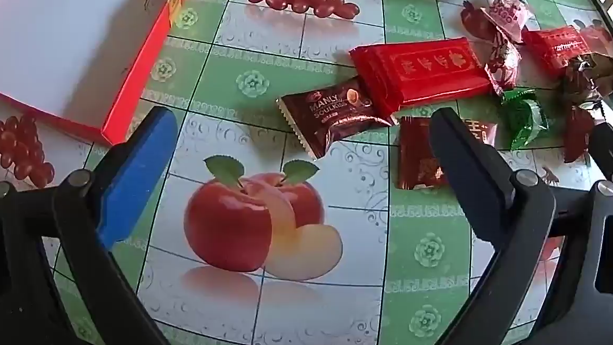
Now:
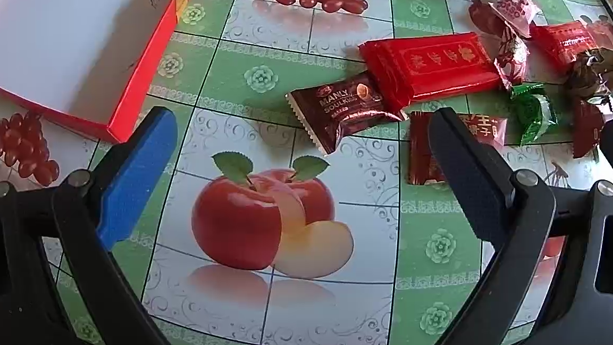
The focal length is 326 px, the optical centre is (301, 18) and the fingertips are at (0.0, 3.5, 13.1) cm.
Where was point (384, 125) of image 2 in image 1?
[374, 130]
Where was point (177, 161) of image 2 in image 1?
[169, 165]
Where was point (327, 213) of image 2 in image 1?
[317, 216]
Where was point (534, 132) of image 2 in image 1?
[524, 138]
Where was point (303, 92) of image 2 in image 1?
[293, 98]
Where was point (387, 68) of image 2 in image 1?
[377, 74]
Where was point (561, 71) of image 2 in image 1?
[552, 76]
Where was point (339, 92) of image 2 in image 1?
[329, 98]
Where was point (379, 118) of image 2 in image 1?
[369, 123]
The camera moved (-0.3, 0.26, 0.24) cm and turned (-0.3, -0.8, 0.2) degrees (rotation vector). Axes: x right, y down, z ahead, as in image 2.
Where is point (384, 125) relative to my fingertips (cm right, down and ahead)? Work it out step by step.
Same point in image 1: (374, 130)
Lens distortion: small
Without the rotation = (374, 130) rotated by (0.3, 0.8, -0.2) degrees = (379, 128)
Disparity in x = 379 - 384 = -5 px, too small to triangulate
Depth by eye ≈ 20.2 cm
Right of the camera ≈ 5.4 cm
Down from the camera ≈ 7.1 cm
Offset = (right, down, depth) - fingertips = (5.4, 7.1, 20.2) - (0.0, 3.5, 13.1) = (5.4, 3.6, 7.1) cm
Between the fingers? no
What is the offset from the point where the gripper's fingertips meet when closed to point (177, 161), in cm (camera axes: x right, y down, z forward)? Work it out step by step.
Same point in image 1: (169, 165)
Lens distortion: too large to triangulate
Depth by eye ≈ 17.2 cm
Right of the camera ≈ -7.5 cm
Down from the camera ≈ 8.6 cm
Offset = (right, down, depth) - fingertips = (-7.5, 8.6, 17.2) - (0.0, 3.5, 13.1) = (-7.5, 5.1, 4.1) cm
Between the fingers? no
